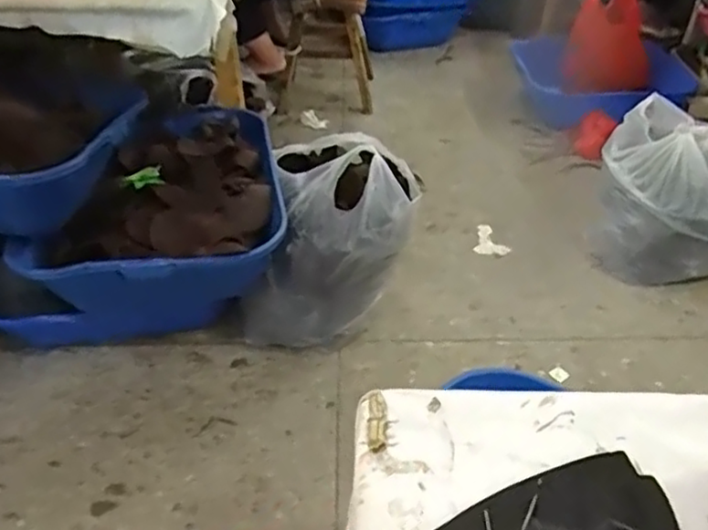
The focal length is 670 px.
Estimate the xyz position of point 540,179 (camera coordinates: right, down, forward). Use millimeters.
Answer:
(540, -248, 1918)

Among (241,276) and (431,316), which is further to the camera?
(431,316)

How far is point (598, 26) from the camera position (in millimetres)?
2121

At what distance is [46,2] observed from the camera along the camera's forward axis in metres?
1.233

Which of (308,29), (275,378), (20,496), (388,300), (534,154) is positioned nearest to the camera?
(20,496)

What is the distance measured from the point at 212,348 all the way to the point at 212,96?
633 millimetres

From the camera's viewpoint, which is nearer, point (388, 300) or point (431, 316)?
point (431, 316)

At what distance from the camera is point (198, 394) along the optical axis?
1364 mm

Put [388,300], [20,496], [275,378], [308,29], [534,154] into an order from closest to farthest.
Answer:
[20,496] → [275,378] → [388,300] → [534,154] → [308,29]

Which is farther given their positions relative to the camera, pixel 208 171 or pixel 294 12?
pixel 294 12

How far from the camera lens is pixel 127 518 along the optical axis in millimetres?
1157

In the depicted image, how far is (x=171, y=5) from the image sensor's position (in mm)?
1237

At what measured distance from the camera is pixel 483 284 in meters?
1.583

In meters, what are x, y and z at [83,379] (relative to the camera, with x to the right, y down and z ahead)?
(-0.570, 0.242, 1.426)

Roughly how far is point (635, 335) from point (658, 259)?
0.206 m

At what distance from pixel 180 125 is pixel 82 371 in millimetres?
606

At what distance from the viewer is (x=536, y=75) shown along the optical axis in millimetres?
2243

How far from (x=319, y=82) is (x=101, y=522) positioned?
5.795 ft

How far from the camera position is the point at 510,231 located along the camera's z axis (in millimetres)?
1777

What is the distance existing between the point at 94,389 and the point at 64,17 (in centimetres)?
72.7

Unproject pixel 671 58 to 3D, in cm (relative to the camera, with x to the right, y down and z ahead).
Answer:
(114.9, -74.7, 239.8)

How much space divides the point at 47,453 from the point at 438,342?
0.795 meters

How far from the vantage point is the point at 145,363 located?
1.439 metres
